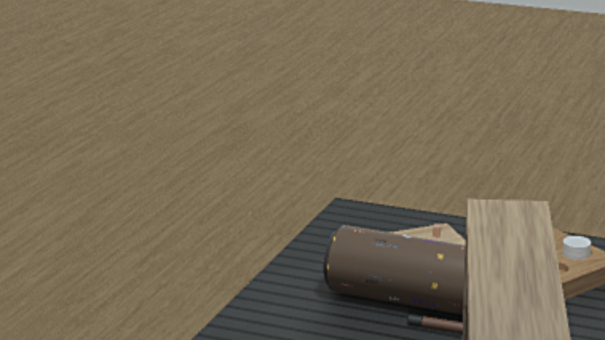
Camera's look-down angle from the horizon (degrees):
22
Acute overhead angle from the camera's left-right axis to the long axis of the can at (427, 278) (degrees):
24
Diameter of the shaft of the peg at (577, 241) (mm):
23
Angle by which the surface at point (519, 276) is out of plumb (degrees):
90
